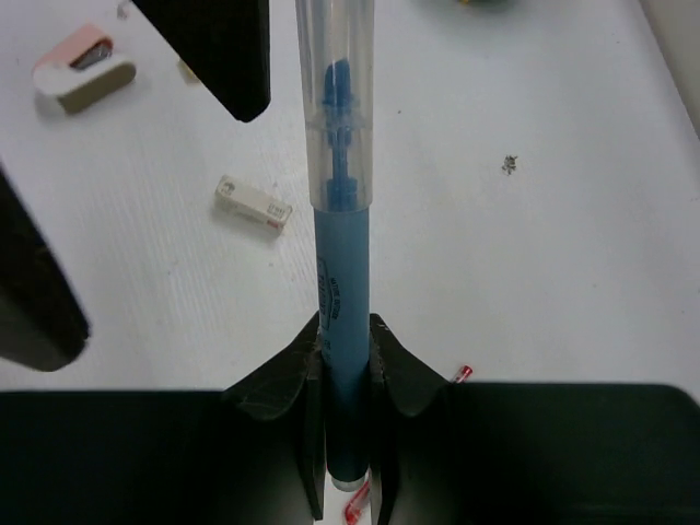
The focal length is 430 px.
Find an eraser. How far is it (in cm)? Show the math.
Position in the image: (236, 197)
Endpoints: (216, 188), (287, 220)
Span in the image = √((287 - 216)² + (220 - 188)²) = 78 px
Actual span ≈ 5.4 cm
Distance from the camera = focal length · actual span / span in the image = 430 · 5.4 / 78 = 29.8 cm
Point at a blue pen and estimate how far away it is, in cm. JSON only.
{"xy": [336, 27], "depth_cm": 7.2}
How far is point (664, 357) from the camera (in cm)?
40.9
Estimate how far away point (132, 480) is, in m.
0.030
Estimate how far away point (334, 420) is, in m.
0.103
